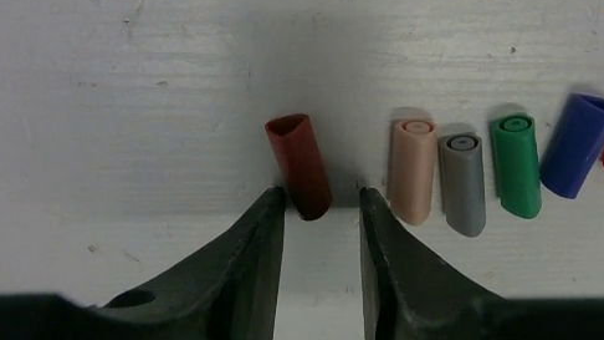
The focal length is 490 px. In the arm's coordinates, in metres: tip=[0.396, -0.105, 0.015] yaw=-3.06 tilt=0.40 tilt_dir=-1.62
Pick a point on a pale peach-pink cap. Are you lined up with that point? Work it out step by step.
Pale peach-pink cap: at (413, 165)
Going straight down, the gripper lands at: (329, 196)
Offset right in the image ≈ 0.024 m
Offset up in the image ≈ 0.014 m
Image right, in the arm's axes = (cos(yaw), sin(yaw)) = (cos(-3.06), sin(-3.06)) = (-0.997, -0.082)
Image up, in the arm's axes = (-sin(yaw), cos(yaw)) = (0.082, -0.997)
Move = offset right · image right + offset up · image up = 0.024 · (-0.997, -0.082) + 0.014 · (0.082, -0.997) = (-0.023, -0.016) m
New position = tip + move = (0.396, -0.105) + (-0.023, -0.016) = (0.373, -0.121) m
Distance to move = √((-0.023)² + (-0.016)²) = 0.028 m
Lined up (within 0.02 m)? 0.028 ≥ 0.02, so no
